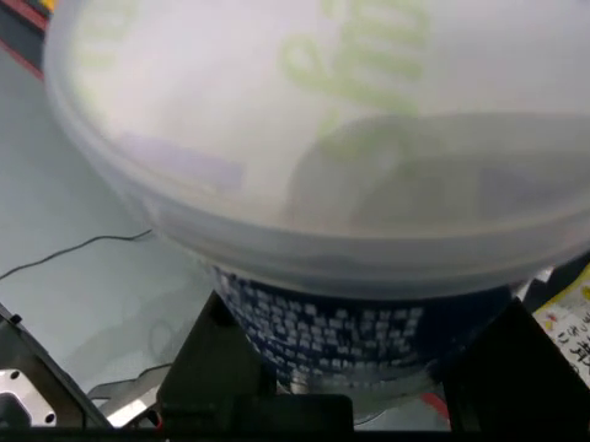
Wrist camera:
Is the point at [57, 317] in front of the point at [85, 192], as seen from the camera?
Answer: Yes.
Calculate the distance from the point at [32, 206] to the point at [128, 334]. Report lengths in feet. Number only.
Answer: 2.1
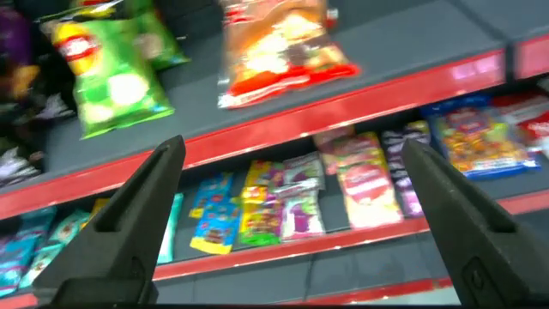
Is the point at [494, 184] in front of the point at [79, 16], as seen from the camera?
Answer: No.
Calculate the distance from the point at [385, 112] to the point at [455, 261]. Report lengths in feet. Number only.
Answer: 1.0
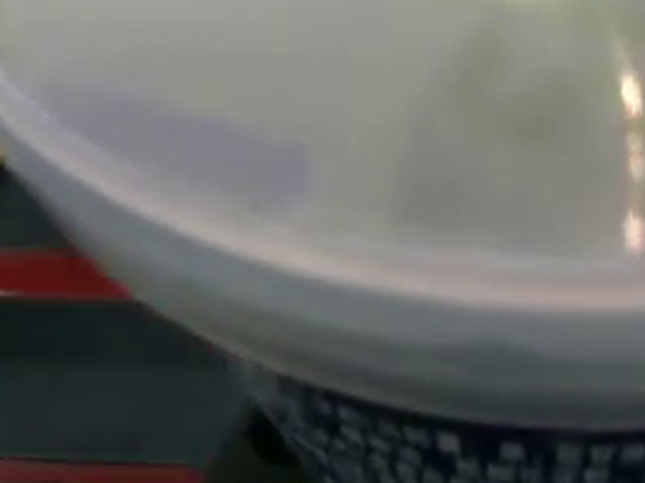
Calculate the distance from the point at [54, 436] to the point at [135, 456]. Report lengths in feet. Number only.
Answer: 0.3
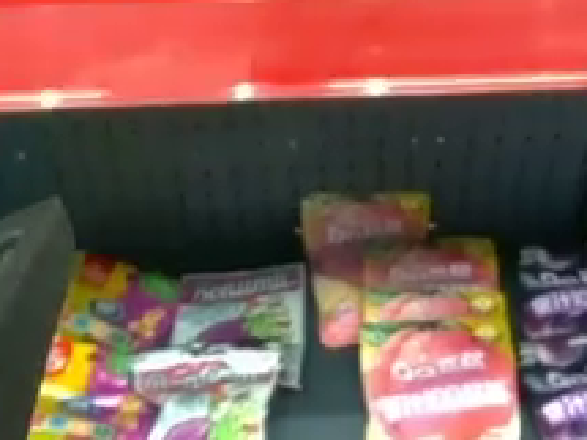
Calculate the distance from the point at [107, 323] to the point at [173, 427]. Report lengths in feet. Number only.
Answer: 0.4
